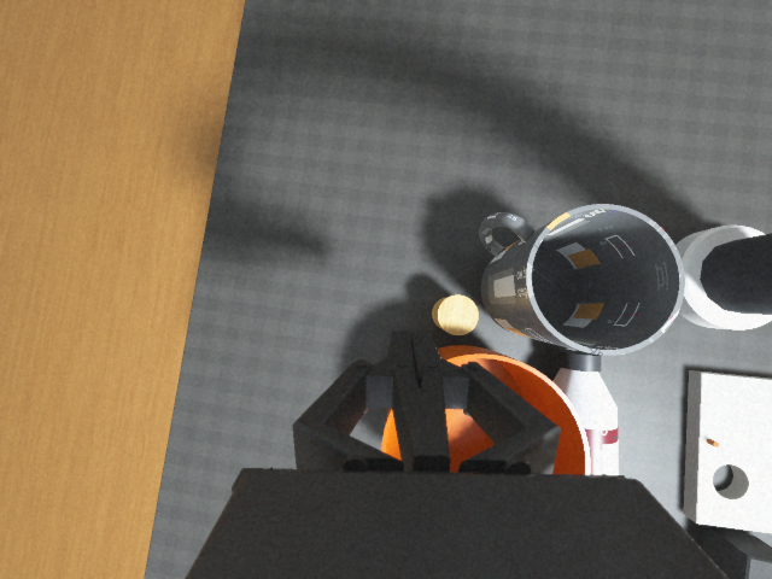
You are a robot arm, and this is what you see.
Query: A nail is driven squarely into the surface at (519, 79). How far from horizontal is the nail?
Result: 90 degrees
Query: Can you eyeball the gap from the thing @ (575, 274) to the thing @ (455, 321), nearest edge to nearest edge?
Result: 2 centimeters
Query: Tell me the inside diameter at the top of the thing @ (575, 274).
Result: 8 centimeters
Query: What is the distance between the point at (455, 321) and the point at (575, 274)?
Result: 13 centimeters
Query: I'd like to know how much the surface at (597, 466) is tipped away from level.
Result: 1 degree
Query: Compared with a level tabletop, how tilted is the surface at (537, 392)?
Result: 87 degrees
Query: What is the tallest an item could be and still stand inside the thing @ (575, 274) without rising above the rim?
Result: 10 centimeters
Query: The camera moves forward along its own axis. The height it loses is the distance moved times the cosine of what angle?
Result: 5 degrees
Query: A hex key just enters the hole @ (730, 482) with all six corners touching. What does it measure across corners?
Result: 3 centimeters
